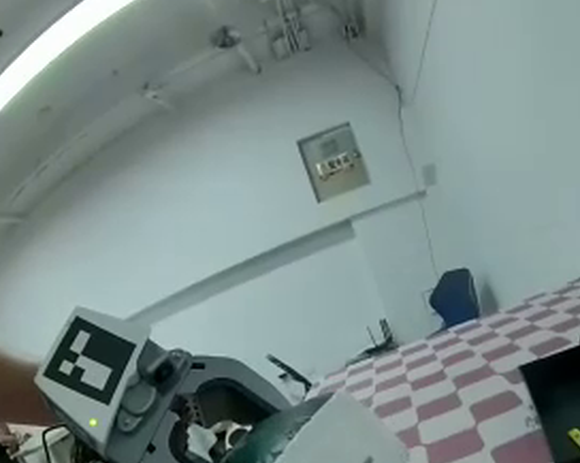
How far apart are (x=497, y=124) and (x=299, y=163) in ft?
6.18

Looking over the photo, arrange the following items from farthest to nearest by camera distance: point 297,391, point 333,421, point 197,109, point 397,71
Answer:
point 197,109, point 297,391, point 397,71, point 333,421

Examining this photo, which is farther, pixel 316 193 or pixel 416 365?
pixel 316 193

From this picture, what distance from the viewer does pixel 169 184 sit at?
3221 mm

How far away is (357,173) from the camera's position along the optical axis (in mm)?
2768

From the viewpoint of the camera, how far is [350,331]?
2728 millimetres

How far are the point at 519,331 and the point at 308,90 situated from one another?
109.40 inches

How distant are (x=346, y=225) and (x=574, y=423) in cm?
258.3

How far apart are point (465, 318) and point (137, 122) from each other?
3.48 metres

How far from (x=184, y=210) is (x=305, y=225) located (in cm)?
114.7

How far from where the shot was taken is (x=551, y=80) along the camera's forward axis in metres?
0.74

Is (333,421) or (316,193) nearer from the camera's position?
(333,421)

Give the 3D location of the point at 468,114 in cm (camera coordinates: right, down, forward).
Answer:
(82.0, -62.8, 144.8)

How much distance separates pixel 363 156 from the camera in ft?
9.07

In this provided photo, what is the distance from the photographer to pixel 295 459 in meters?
0.14

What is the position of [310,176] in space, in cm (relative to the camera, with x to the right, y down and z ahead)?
(16.1, -47.3, 287.2)

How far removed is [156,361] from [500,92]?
1381 mm

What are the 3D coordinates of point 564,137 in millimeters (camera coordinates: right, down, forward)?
(771, -342, 752)

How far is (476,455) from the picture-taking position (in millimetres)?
297

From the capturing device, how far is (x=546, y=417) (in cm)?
28.3

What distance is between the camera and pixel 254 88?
10.087ft

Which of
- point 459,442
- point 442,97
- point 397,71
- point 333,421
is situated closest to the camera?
point 333,421

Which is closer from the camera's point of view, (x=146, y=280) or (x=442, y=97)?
(x=442, y=97)
